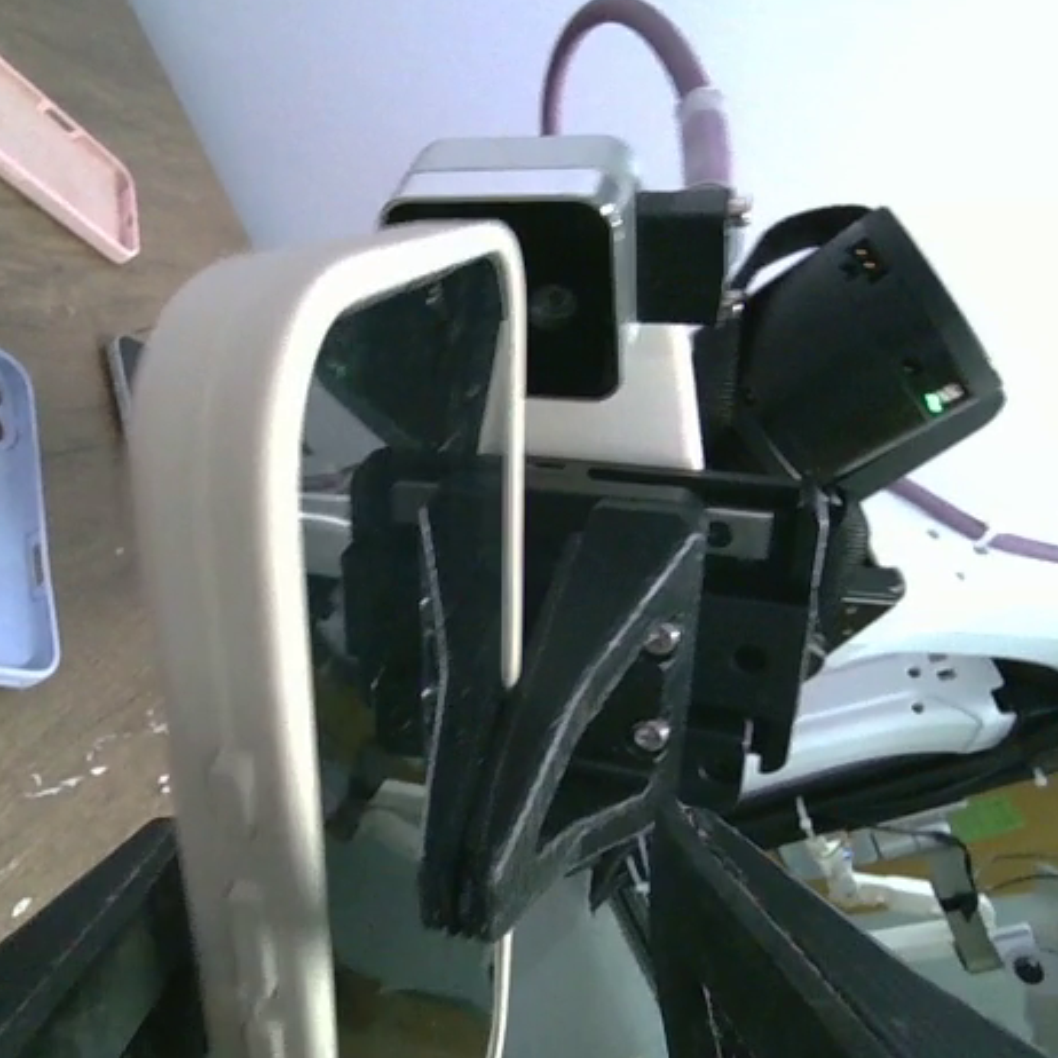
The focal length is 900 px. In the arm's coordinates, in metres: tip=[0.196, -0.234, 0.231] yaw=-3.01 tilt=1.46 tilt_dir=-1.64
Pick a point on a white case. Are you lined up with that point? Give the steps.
White case: at (220, 406)
Where the gripper would land if lowered straight down: left of the picture
Offset right in the picture ≈ -0.056 m (measured in the arm's xy plane; from this camera angle, the point appears right of the landing spot)
Offset up in the picture ≈ -0.001 m
Picture right, in the arm's axes = (cos(yaw), sin(yaw)) = (cos(-3.01), sin(-3.01)) = (-0.991, -0.131)
Picture up, in the arm's axes = (-sin(yaw), cos(yaw)) = (0.131, -0.991)
Move = offset right * picture right + offset up * picture up = -0.056 * (-0.991, -0.131) + (-0.001) * (0.131, -0.991) = (0.055, 0.008) m
Goal = tip + move = (0.196, -0.234) + (0.055, 0.008) = (0.251, -0.226) m
Length of the move = sqrt(0.055^2 + 0.008^2) = 0.056 m
Lined up (within 0.02 m)? 0.056 >= 0.02, so no
